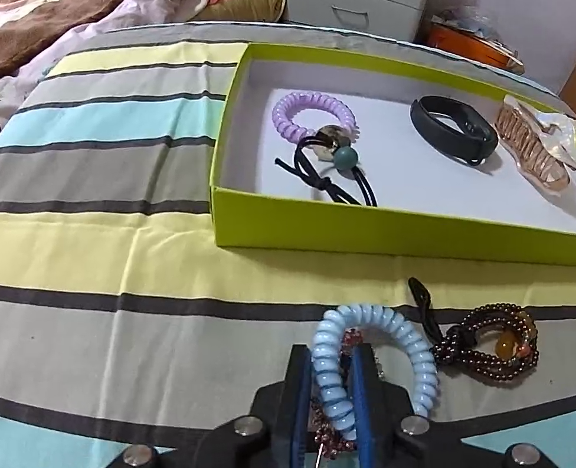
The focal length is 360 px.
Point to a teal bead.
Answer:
[346,156]

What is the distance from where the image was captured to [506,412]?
121mm

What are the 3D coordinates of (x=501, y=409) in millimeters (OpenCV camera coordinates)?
(90, 75, 122)

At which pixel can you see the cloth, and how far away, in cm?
(99,340), 12.8 cm

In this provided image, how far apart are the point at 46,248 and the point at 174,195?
0.072 m

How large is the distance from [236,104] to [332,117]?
64mm

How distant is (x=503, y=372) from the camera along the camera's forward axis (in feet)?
0.414

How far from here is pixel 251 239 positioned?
154 mm

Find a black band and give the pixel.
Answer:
(453, 136)

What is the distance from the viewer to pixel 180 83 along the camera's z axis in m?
0.245

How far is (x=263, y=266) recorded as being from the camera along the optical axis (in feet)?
0.513

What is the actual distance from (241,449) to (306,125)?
0.624 feet

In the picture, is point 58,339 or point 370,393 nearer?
point 370,393

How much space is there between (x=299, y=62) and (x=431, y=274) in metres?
0.170

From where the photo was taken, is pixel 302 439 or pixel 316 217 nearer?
pixel 302 439

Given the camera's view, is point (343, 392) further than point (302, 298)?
No

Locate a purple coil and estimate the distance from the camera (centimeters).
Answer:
(314,113), 22.9 centimeters

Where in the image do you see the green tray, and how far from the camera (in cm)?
(394, 234), 14.9 cm

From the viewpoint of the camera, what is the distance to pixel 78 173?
0.182 m

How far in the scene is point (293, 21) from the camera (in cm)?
95.4

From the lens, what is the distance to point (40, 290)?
0.137m

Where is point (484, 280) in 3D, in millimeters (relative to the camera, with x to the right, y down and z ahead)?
(98, 23, 163)

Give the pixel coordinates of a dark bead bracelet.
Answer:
[497, 349]
